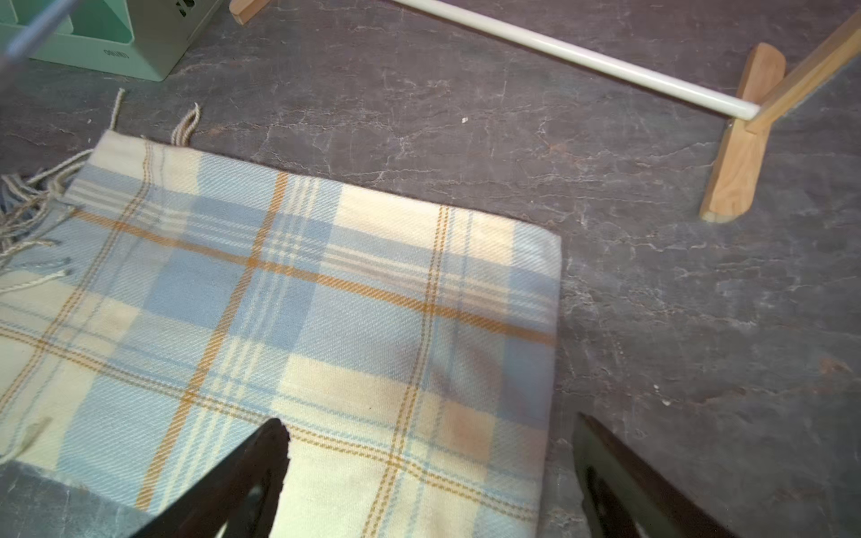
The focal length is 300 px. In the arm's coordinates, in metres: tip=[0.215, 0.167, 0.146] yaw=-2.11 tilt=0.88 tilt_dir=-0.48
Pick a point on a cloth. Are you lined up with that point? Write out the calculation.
Cloth: pixel (258, 292)
Where the gripper would land if lowered vertically: (440, 420)
Error right in the image ≈ -0.146 m
Error up in the image ≈ 0.086 m
Image right, in the arm's axes = (cos(yaw), sin(yaw)) = (cos(-2.11), sin(-2.11)) = (-0.513, -0.858)
Image up, in the arm's axes = (-sin(yaw), cos(yaw)) = (0.858, -0.513)
Move = error right × image right + error up × image up = -0.146 × (-0.513, -0.858) + 0.086 × (0.858, -0.513) = (0.149, 0.081) m
Target = tip + move = (0.215, 0.167) + (0.149, 0.081) = (0.364, 0.248) m
Length of the move = √(0.149² + 0.081²) = 0.170 m
Lined up (within 0.02 m)? 0.170 ≥ 0.02, so no
